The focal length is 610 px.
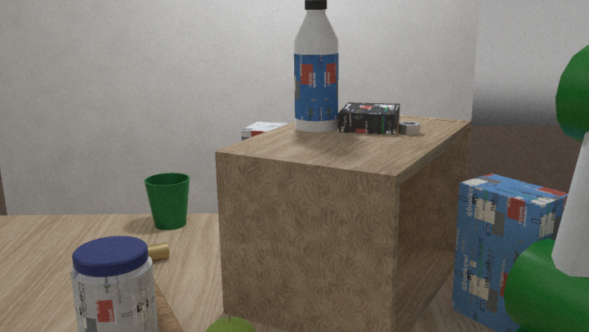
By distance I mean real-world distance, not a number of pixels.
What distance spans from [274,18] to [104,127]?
0.48 metres

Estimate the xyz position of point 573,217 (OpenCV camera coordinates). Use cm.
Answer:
(27.4, 5.0, 59.6)

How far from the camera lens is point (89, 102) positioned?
143.6 centimetres

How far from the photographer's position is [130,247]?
64.6cm

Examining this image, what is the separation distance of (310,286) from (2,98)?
1.05m

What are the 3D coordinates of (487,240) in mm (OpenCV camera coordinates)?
(231, 89, 727)

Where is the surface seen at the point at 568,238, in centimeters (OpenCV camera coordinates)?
(27.0, 7.1, 59.8)

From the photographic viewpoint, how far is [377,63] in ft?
4.60

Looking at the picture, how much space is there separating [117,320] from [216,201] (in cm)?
88.1

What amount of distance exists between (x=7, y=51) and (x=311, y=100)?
0.92 metres

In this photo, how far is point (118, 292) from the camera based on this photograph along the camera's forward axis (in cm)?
61.4

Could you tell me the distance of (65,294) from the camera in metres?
0.85

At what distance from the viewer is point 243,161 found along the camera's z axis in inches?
28.25

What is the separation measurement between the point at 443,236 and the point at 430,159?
24.9cm

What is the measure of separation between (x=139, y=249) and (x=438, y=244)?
1.624ft

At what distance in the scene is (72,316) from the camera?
2.601ft

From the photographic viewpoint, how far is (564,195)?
69.5 centimetres

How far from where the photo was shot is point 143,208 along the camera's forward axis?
1507 millimetres
